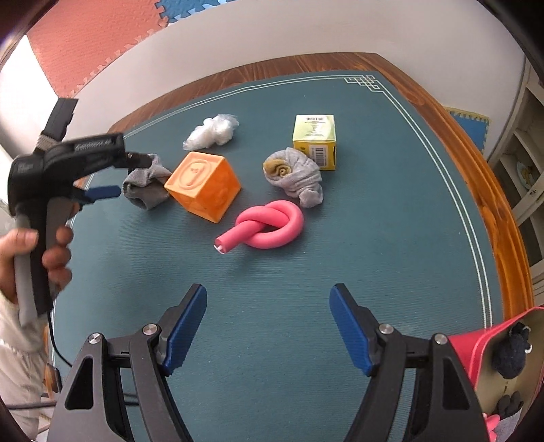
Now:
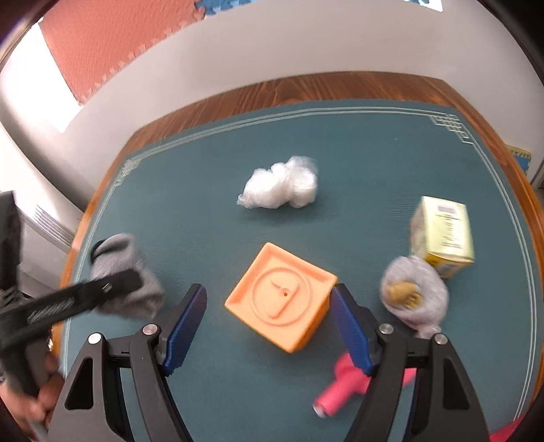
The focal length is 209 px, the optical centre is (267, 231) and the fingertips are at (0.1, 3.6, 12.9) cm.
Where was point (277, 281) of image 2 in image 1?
[193, 167]
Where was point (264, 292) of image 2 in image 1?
[186, 174]
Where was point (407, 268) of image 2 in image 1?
[279, 153]
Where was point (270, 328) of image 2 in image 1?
[186, 190]
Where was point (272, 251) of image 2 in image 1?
[193, 155]
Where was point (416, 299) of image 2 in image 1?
[286, 169]
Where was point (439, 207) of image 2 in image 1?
[308, 118]
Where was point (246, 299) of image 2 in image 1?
[176, 180]
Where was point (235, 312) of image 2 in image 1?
[169, 188]
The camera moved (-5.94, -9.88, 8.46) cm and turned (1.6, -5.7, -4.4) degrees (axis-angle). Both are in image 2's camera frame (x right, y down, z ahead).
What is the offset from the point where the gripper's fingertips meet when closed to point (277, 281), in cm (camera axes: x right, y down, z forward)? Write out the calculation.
In image 1: (193, 167)
Lens distortion: too large to triangulate
Estimated depth ≈ 12.9 cm
Right of the camera = (x - centre x) × depth / focal length = (277 - 267) × 12.9 / 209 = 0.6 cm
Down from the camera = (y - centre y) × depth / focal length = (281 - 231) × 12.9 / 209 = 3.1 cm
Offset = (right, down, depth) - fingertips = (0.6, 3.1, 12.9) - (0.1, 3.6, 12.9) = (0.5, -0.5, 0.0) cm
Between the fingers? yes
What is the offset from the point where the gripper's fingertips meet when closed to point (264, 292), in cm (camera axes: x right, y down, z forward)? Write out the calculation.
In image 1: (186, 174)
Lens distortion: too large to triangulate
Estimated depth ≈ 12.9 cm
Right of the camera = (x - centre x) × depth / focal length = (264 - 267) × 12.9 / 209 = -0.2 cm
Down from the camera = (y - centre y) × depth / focal length = (292 - 231) × 12.9 / 209 = 3.8 cm
Offset = (right, down, depth) - fingertips = (-0.2, 3.8, 12.9) - (0.1, 3.6, 12.9) = (-0.3, 0.2, 0.0) cm
Between the fingers? yes
